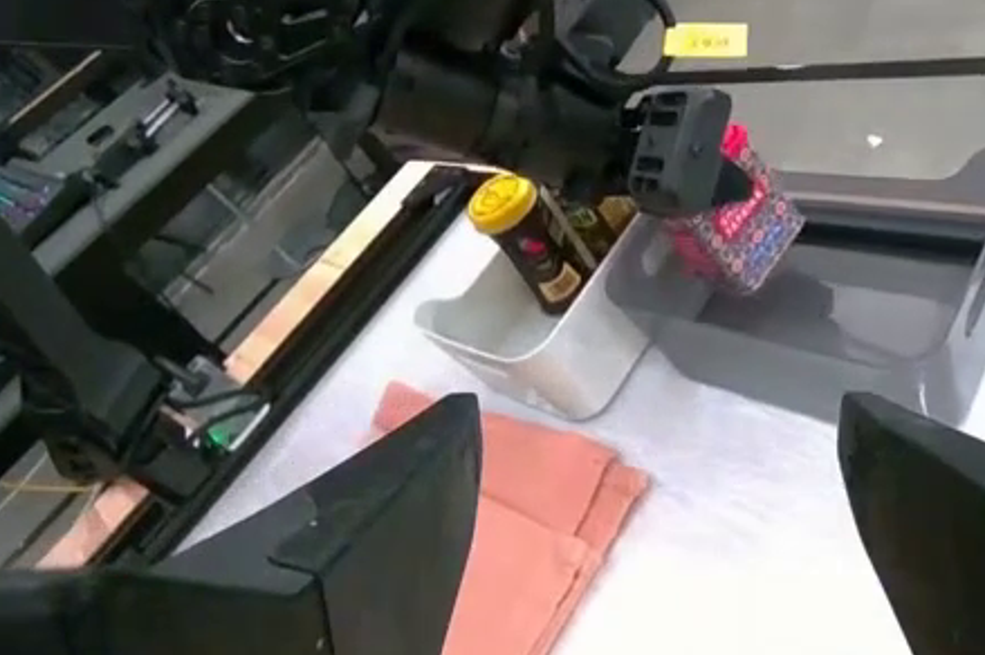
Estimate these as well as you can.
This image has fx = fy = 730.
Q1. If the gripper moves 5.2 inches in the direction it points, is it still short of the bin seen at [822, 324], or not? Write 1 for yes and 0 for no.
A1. 1

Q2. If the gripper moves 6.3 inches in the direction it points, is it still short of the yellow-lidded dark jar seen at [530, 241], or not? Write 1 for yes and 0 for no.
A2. 1

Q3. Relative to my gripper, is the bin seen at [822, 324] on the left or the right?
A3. right

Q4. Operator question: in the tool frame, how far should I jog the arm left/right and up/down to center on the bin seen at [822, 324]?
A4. right 0.122 meters, down 0.113 meters

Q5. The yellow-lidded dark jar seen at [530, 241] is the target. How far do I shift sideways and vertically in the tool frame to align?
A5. left 0.060 meters, down 0.083 meters

